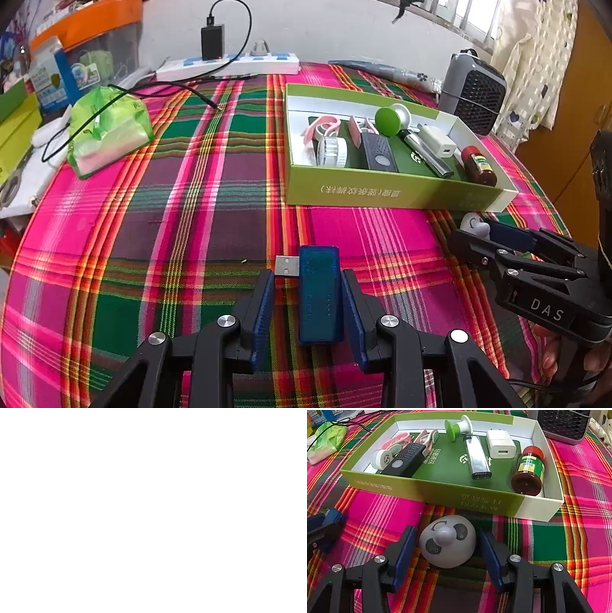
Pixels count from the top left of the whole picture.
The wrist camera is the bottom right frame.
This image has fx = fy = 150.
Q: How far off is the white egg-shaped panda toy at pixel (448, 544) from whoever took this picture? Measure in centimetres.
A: around 10.2 cm
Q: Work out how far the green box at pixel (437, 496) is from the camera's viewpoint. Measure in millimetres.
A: around 135 mm
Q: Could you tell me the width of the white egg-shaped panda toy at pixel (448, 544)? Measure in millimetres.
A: around 45 mm
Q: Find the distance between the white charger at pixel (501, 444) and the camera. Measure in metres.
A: around 0.165 m
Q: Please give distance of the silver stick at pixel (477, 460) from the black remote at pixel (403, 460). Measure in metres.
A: around 0.082 m
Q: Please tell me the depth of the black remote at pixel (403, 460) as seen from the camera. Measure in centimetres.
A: around 16.1 cm
